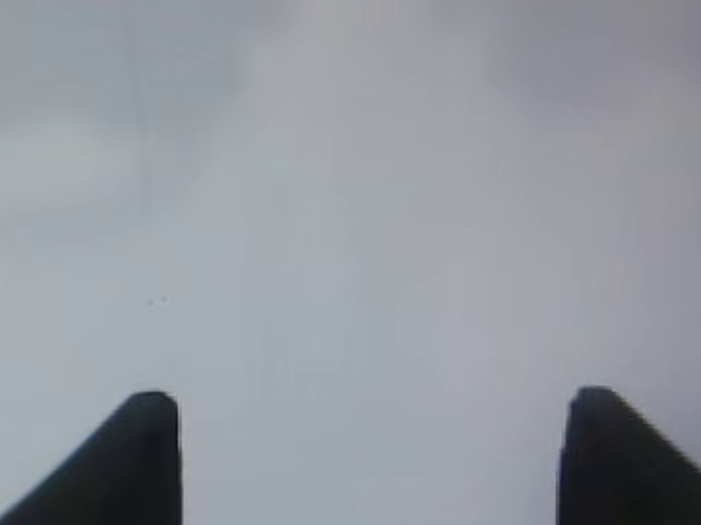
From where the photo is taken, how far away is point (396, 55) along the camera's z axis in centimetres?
23.0

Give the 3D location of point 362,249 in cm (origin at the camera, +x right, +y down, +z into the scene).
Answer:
(0.3, -0.3, 24.0)

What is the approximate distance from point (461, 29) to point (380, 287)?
0.065 metres

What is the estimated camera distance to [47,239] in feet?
0.764

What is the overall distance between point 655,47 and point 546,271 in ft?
0.196

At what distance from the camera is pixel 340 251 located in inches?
9.44

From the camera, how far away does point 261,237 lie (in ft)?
0.779

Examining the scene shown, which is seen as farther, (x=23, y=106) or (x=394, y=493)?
(x=394, y=493)

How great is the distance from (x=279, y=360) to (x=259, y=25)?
0.265ft

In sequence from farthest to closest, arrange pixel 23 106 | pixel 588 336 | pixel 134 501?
pixel 588 336
pixel 23 106
pixel 134 501

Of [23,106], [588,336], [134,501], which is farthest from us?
[588,336]

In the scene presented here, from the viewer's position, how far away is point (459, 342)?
0.248 meters

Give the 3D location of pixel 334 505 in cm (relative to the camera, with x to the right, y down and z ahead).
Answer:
(-0.4, 6.1, 25.4)

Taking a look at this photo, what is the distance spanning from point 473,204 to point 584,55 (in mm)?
44

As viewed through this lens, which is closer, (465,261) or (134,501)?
(134,501)

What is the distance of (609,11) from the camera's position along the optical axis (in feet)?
0.760

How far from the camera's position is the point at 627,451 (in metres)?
0.103

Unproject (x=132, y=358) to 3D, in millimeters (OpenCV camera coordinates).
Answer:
(-52, 23, 241)

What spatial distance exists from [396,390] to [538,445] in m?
0.039

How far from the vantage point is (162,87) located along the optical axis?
0.227 m

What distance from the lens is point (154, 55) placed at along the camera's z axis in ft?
0.738

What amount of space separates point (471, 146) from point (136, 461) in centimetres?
15.3
